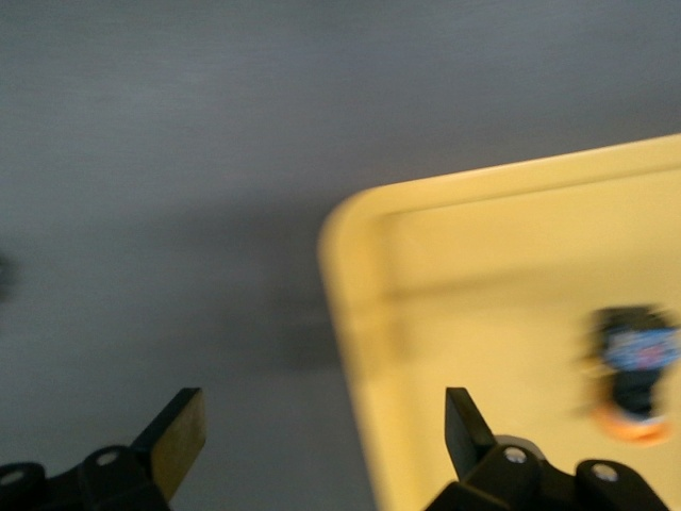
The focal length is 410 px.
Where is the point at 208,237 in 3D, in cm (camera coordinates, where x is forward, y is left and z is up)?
(26.7, 8.8, 1.2)

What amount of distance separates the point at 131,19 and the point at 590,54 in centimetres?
24.4

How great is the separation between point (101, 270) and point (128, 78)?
0.431 feet

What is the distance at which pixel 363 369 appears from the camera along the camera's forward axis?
0.825ft

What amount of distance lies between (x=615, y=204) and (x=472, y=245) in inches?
3.16

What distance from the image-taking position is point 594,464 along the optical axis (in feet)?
0.330

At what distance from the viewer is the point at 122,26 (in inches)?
8.92

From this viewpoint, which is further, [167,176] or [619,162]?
[167,176]

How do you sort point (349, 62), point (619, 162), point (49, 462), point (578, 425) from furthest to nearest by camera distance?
point (49, 462), point (578, 425), point (349, 62), point (619, 162)

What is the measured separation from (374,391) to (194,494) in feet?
0.714

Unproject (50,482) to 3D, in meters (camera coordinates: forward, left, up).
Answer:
(0.105, 0.075, -0.058)

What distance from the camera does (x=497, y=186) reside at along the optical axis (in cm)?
20.7

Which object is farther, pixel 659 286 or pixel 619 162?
pixel 659 286

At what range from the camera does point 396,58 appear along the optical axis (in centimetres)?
21.7

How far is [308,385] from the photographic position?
30.0 centimetres

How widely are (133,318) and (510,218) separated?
0.867 ft

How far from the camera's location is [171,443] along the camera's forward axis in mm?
125

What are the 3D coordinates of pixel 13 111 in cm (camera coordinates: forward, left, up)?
(25.1, 20.3, 9.0)

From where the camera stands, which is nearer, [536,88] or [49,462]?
[536,88]

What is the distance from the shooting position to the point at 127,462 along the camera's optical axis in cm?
10.7

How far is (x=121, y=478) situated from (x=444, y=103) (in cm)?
21.3

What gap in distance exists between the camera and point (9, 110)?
25.1cm

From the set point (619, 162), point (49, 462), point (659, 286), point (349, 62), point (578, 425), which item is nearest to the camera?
point (619, 162)
